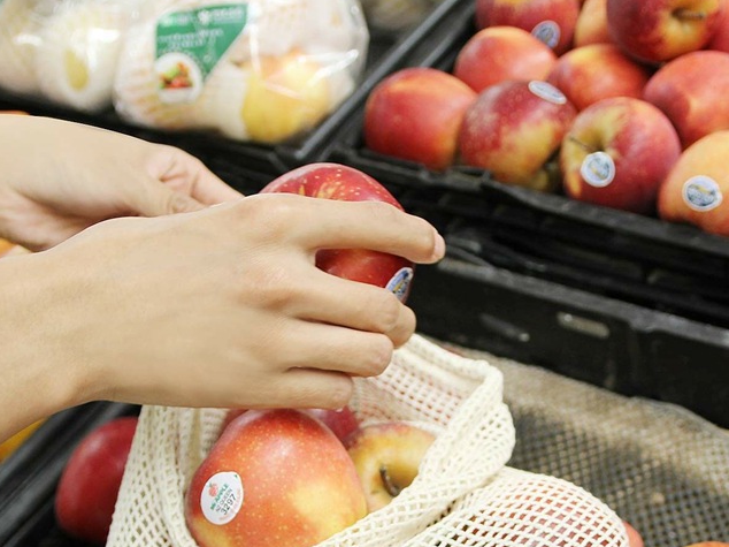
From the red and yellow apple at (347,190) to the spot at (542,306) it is 25 centimetres.
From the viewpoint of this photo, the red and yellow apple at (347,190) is 67 centimetres away.
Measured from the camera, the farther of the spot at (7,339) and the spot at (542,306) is the spot at (542,306).
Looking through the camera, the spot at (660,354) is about 85 centimetres away.
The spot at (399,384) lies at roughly 74 centimetres from the camera.
